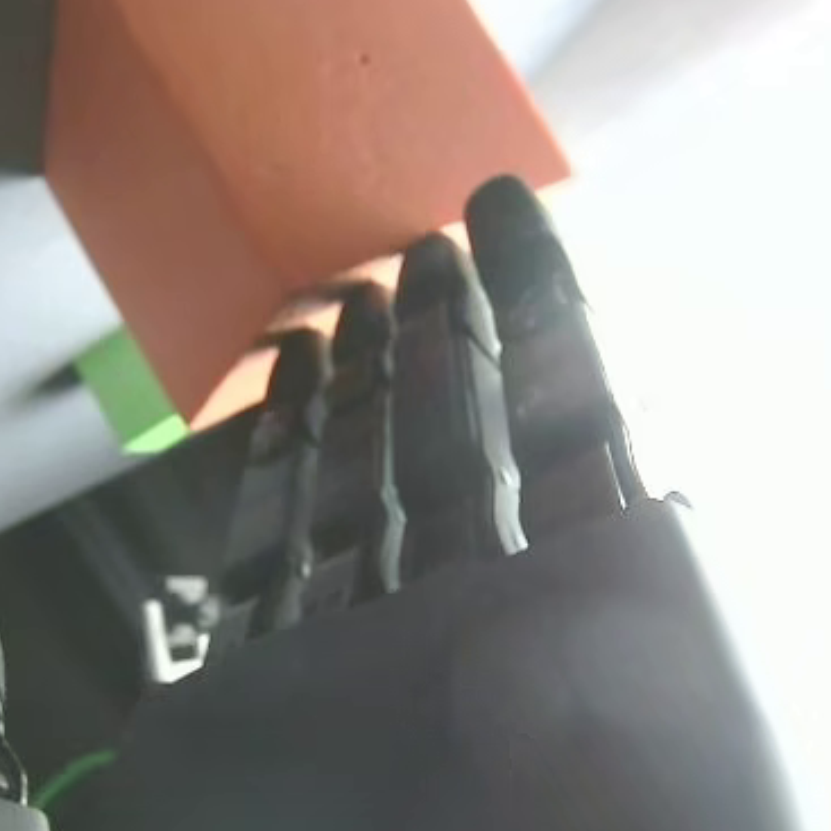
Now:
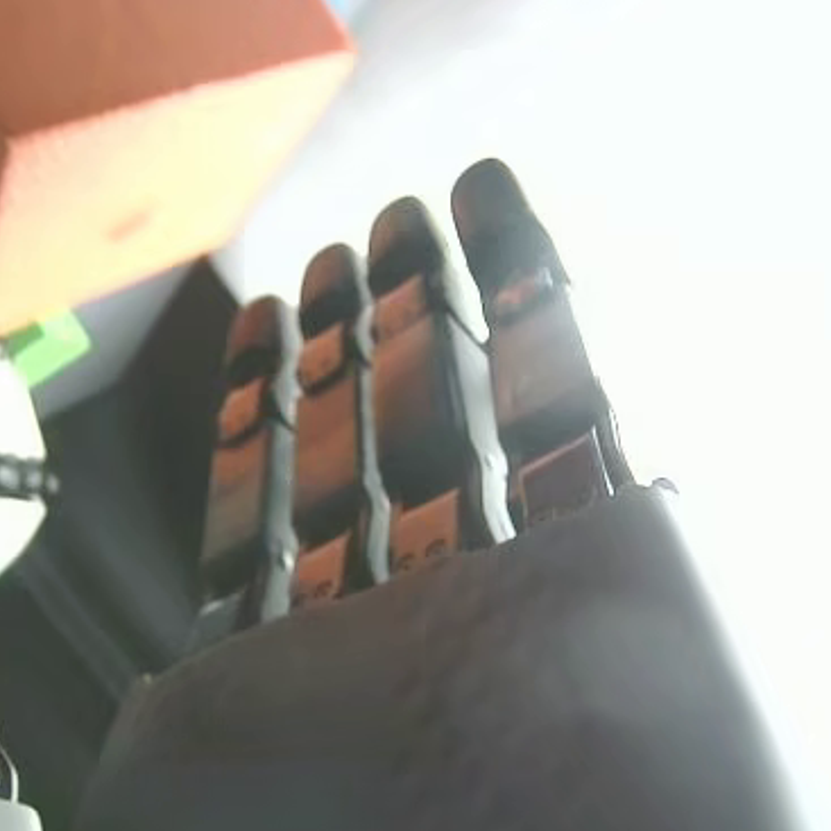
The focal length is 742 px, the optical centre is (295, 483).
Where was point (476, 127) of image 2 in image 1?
[618, 197]
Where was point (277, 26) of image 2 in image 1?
[508, 160]
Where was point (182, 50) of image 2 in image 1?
[427, 191]
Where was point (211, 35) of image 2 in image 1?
[452, 174]
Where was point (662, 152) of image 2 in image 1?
[815, 227]
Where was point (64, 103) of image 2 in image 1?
[330, 249]
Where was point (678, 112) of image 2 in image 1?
out of view
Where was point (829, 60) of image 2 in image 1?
out of view
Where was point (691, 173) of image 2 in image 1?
out of view
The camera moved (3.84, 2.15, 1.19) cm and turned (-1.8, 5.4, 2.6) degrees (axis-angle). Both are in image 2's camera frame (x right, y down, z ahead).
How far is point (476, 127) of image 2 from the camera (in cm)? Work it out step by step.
In image 1: (618, 197)
Lens distortion: small
Corrected for the turn = (618, 197) rotated by (1.8, -5.4, -2.6) degrees = (528, 168)
Shift in x = 528 - 476 = 52 px
Pixels from centre = 528 - 295 = 233 px
Depth = (focal length * move right - pixels from centre * move ahead) / shift = (742 * 3.84 - 233 * 1.19) / 52 = (2849.28 - 277.27) / 52 = 2572.01 / 52 = 49.5 cm
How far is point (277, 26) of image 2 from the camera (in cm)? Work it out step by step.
In image 1: (508, 160)
Lens distortion: small
Corrected for the turn = (508, 160) rotated by (1.8, -5.4, -2.6) degrees = (421, 131)
Shift in x = 421 - 277 = 144 px
Pixels from centre = 421 - 295 = 126 px
Depth = (focal length * move right - pixels from centre * move ahead) / shift = (742 * 3.84 - 126 * 1.19) / 144 = (2849.28 - 149.94) / 144 = 2699.34 / 144 = 18.7 cm
